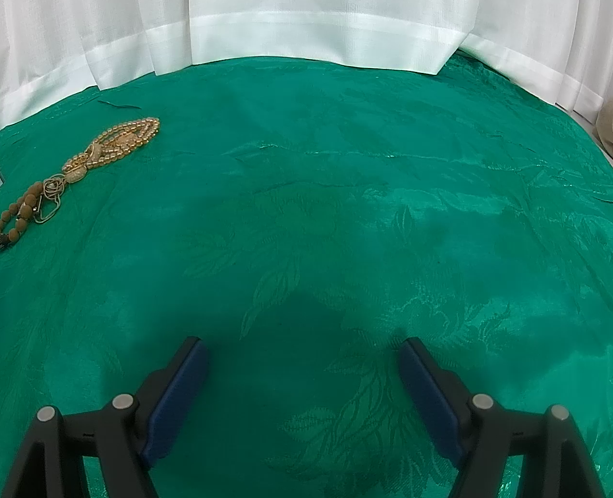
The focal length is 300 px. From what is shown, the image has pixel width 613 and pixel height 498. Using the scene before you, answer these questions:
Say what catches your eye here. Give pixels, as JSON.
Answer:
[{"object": "bracelet", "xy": [12, 219]}]

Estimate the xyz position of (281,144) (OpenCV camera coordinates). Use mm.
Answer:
(-19, -79, 215)

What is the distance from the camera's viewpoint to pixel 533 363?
0.105 metres

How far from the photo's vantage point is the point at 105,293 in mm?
129

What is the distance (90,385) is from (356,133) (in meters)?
0.245

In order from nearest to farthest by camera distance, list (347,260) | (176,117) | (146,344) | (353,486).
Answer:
(353,486) < (146,344) < (347,260) < (176,117)

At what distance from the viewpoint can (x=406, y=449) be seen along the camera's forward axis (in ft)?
0.286

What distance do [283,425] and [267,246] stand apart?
86 mm

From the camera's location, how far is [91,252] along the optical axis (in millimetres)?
147

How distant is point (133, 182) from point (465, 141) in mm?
282

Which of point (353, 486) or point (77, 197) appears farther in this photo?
point (77, 197)

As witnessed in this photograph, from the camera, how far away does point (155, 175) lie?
195 millimetres

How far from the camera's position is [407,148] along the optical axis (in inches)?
8.52

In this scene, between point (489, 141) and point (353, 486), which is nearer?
point (353, 486)

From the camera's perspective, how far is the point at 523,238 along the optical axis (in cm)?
15.7

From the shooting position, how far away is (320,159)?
0.202 meters

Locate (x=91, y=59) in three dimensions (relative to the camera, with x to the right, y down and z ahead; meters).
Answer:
(-0.368, -0.332, 0.331)

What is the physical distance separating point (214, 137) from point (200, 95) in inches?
4.85
